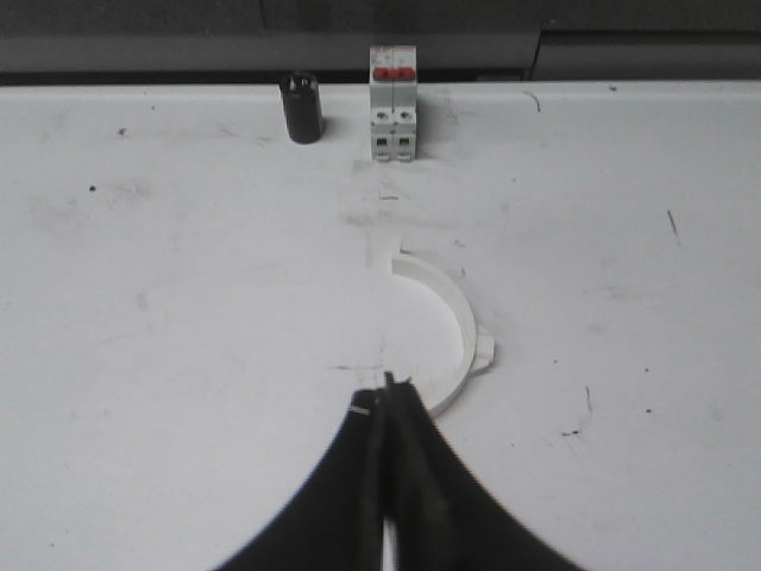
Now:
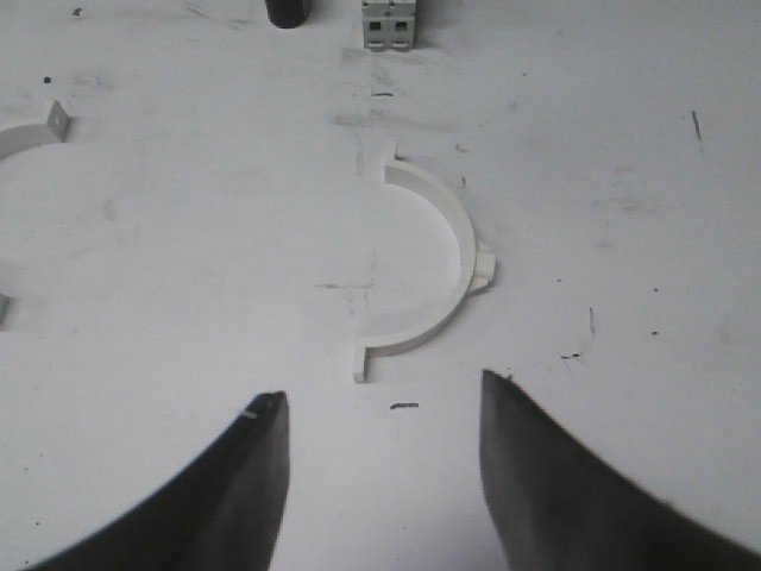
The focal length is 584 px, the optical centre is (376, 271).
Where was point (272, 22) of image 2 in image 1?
[292, 138]
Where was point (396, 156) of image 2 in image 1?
[402, 250]
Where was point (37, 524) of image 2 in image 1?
out of view
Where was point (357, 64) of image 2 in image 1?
[366, 173]
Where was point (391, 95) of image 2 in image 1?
[397, 199]
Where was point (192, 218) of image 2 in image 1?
[216, 307]
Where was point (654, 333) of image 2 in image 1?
[648, 411]
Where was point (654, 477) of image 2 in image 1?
[658, 552]
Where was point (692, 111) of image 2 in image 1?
[668, 210]
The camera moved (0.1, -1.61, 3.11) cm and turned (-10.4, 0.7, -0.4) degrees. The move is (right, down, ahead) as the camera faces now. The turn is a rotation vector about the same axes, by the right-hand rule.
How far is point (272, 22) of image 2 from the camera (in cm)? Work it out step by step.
In image 1: (292, 138)
Lens distortion: small
Corrected for the turn = (292, 138) rotated by (10.4, -0.7, 0.4) degrees = (281, 19)
Disparity in x = 281 - 272 = 9 px, too small to triangulate
Depth ~ 42.9 cm
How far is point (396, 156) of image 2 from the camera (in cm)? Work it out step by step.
In image 1: (402, 250)
Lens distortion: small
Corrected for the turn = (402, 250) rotated by (10.4, -0.7, 0.4) degrees = (396, 142)
Disparity in y = 142 - 156 = -14 px
Pixels from centre = 142 - 271 = -129 px
Depth = (focal length * move down - pixels from centre * move ahead) / disparity = (584 * (-1.61) - (-129) * 3.11) / (-14) = (-940.24 - (-401.19)) / (-14) = -539.05 / (-14) = 38.5 cm
